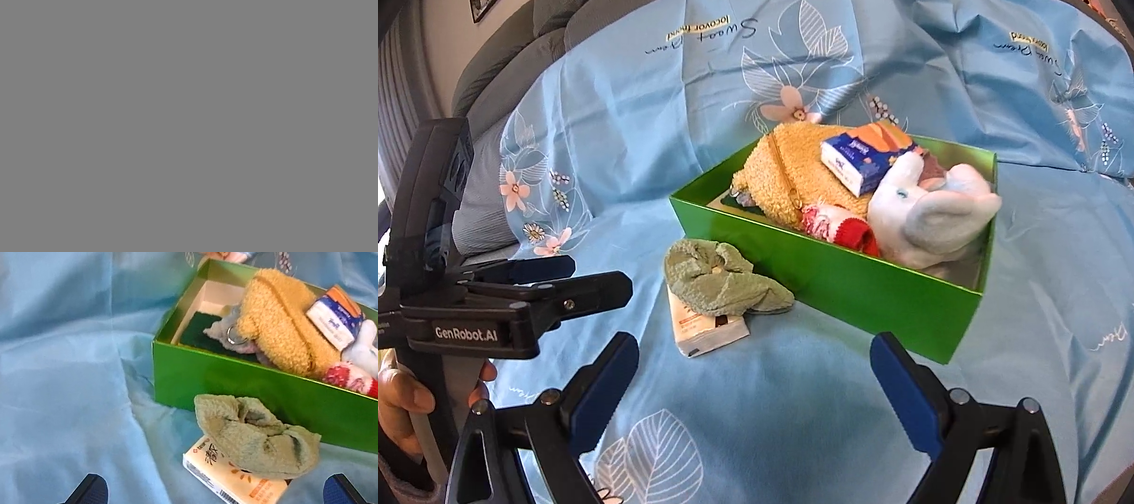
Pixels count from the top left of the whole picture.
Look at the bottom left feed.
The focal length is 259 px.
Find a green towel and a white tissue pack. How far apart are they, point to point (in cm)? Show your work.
Green towel: pixel (257, 437), depth ≈ 17.2 cm
White tissue pack: pixel (243, 491), depth ≈ 17.0 cm
Gap in the image plane ≈ 3.9 cm
Depth gap = 17.2 - 17.0 = 0.2 cm
Total distance = √(gap in the image plane² + depth gap²) = √(3.9² + 0.2²) = 3.9 cm
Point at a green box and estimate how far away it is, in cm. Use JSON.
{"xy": [262, 386], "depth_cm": 19.5}
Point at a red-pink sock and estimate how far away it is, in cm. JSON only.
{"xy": [354, 376], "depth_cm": 19.3}
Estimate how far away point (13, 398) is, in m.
0.215
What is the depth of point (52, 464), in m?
0.182
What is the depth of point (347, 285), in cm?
46.1
